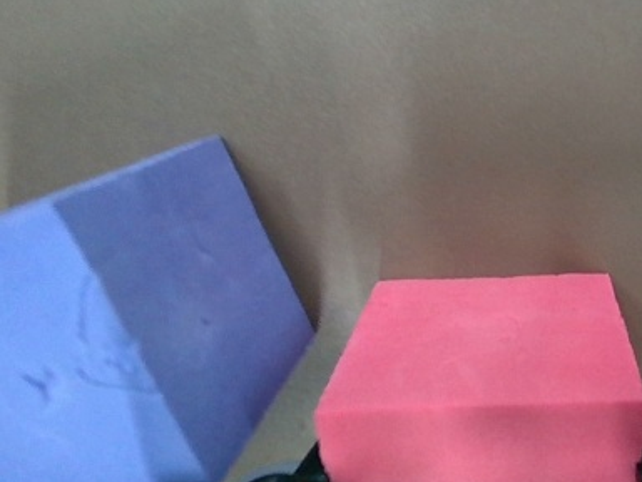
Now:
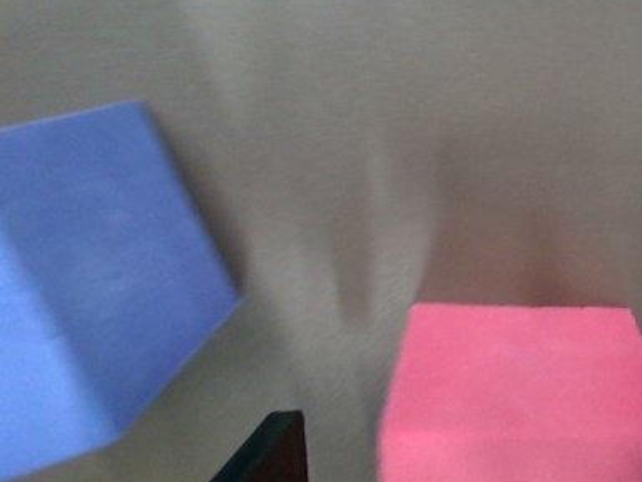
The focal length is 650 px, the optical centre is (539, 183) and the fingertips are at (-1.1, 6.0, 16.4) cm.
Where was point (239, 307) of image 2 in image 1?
[314, 340]
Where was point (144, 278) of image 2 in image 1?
[232, 321]
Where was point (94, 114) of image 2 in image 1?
[182, 154]
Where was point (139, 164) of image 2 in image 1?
[223, 204]
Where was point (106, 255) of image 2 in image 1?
[198, 302]
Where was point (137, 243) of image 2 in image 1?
[224, 285]
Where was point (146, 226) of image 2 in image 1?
[231, 267]
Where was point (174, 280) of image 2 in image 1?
[258, 319]
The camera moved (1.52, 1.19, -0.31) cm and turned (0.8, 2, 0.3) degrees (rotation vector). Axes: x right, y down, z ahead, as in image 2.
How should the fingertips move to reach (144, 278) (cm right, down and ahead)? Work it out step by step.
Same point in image 1: (232, 321)
Lens distortion: small
With the camera's turn undone = (232, 321) rotated by (-0.8, -2, -0.3) degrees = (204, 335)
Disparity in x = 204 − 144 = 60 px
Pixels from centre = 204 − 539 = -335 px
Depth = (focal length × move right − pixels from centre × move ahead) / disparity = (650 × 1.52 − (-335) × (-0.31)) / 60 = (988 − 103.85) / 60 = 884.15 / 60 = 14.7 cm
Right of the camera = (x − centre x) × depth / focal length = (144 − 539) × 14.7 / 650 = -8.9 cm
Down from the camera = (y − centre y) × depth / focal length = (278 − 183) × 14.7 / 650 = 2.1 cm
From the fingertips = (right, down, depth) − fingertips = (-8.9, 2.1, 14.7) − (-1.1, 6.0, 16.4) = (-7.8, -3.9, -1.7) cm
Would the fingertips close on that exact spot? no
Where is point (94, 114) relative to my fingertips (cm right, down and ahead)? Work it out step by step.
Same point in image 1: (182, 154)
Lens distortion: small
With the camera's turn undone = (182, 154) rotated by (-0.8, -2, -0.3) degrees = (152, 165)
Disparity in x = 152 − 94 = 58 px
Pixels from centre = 152 − 539 = -387 px
Depth = (focal length × move right − pixels from centre × move ahead) / disparity = (650 × 1.52 − (-387) × (-0.31)) / 58 = (988 − 119.97) / 58 = 868.03 / 58 = 15.0 cm
Right of the camera = (x − centre x) × depth / focal length = (94 − 539) × 15.0 / 650 = -10.3 cm
Down from the camera = (y − centre y) × depth / focal length = (114 − 183) × 15.0 / 650 = -1.6 cm
From the fingertips = (right, down, depth) − fingertips = (-10.3, -1.6, 15.0) − (-1.1, 6.0, 16.4) = (-9.2, -7.6, -1.4) cm
Would the fingertips close on that exact spot? no
